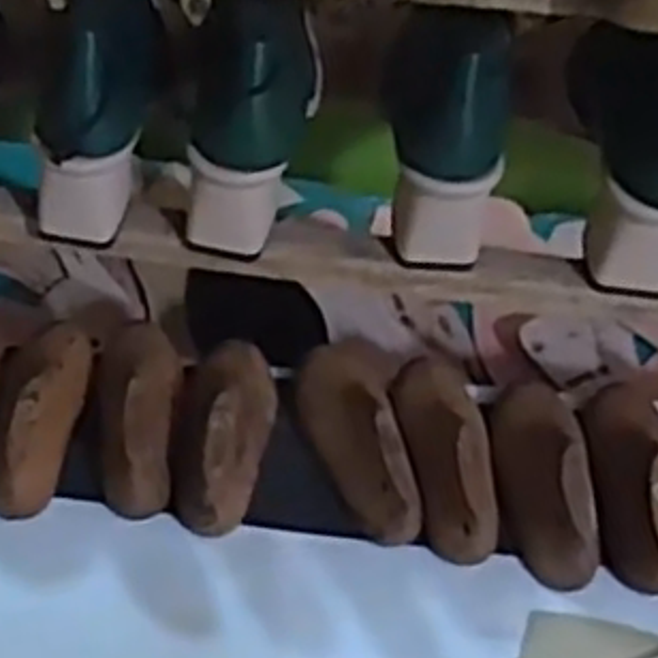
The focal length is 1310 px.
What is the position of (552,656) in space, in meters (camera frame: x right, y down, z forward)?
(0.117, 0.175, 0.717)

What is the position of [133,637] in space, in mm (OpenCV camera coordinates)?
(-104, 164, 689)

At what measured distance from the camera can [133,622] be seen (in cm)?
69.6

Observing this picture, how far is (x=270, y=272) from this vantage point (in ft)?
2.51

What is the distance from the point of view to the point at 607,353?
42.02 inches

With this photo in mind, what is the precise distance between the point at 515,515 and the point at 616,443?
0.229 feet

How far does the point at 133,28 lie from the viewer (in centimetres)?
72.3

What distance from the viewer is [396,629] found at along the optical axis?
712 mm

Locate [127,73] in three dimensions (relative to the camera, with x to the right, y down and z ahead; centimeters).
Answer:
(-11.0, -13.9, 70.7)

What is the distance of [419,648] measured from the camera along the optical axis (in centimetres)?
70.5

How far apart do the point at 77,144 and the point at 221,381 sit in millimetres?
161

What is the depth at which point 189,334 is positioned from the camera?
3.343ft

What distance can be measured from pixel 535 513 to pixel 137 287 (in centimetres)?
41.5

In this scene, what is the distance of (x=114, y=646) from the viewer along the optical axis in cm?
68.5

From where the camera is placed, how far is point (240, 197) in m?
0.71

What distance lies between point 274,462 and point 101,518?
10.6 centimetres
